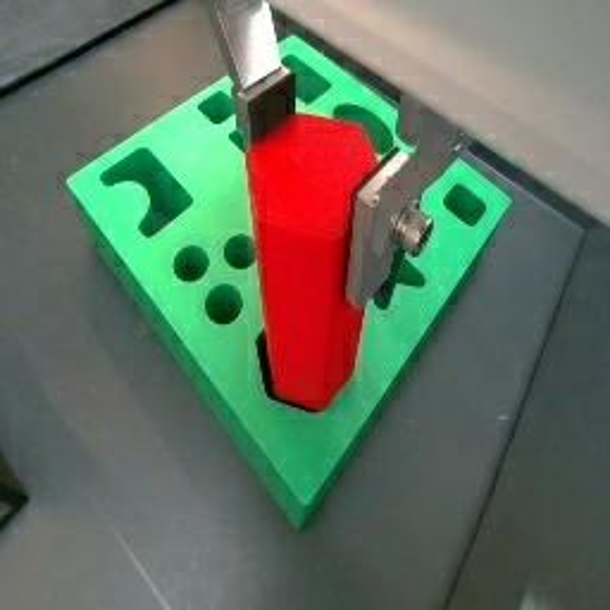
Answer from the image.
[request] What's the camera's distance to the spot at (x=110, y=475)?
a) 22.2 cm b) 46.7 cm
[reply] a) 22.2 cm
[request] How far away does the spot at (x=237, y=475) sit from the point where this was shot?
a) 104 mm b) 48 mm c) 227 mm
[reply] c) 227 mm
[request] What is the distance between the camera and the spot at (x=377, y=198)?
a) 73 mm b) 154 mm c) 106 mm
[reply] c) 106 mm
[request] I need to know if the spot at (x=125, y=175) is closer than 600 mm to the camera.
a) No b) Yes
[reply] b) Yes
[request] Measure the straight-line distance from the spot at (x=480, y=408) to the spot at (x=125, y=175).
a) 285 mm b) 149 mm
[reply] a) 285 mm
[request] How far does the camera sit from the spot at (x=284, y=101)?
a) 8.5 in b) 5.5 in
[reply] b) 5.5 in
